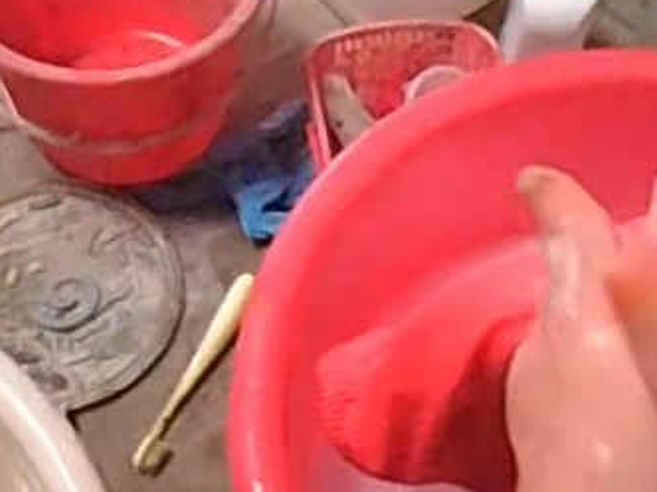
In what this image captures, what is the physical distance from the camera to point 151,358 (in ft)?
2.531

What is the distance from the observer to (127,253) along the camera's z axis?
0.811 meters

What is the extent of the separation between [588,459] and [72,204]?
0.618 meters

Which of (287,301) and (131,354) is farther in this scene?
(131,354)

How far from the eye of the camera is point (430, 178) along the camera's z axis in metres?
0.493

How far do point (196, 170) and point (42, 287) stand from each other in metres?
0.141

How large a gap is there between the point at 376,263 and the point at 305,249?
1.21 inches

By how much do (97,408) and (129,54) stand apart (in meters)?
0.278

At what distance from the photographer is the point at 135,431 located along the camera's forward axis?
742 millimetres

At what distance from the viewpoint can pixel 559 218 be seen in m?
0.319

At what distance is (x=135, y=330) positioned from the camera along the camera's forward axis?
0.779m

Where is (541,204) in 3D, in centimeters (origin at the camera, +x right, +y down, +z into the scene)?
(5.7, -1.1, 32.5)

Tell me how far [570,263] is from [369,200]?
18.5cm

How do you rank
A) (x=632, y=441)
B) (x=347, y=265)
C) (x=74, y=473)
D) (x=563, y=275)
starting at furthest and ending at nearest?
(x=347, y=265) > (x=74, y=473) > (x=563, y=275) > (x=632, y=441)

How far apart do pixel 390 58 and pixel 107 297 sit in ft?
0.878

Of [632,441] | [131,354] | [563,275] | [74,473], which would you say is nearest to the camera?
[632,441]

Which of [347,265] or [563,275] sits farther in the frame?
[347,265]

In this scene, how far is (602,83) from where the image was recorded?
52.5cm

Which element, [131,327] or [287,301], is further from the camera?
[131,327]

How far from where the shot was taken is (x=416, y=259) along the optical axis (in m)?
0.489

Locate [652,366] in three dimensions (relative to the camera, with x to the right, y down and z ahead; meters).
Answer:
(0.072, 0.027, 0.270)

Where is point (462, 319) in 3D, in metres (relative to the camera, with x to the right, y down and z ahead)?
(0.038, 0.021, 0.348)

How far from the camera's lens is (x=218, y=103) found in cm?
83.1
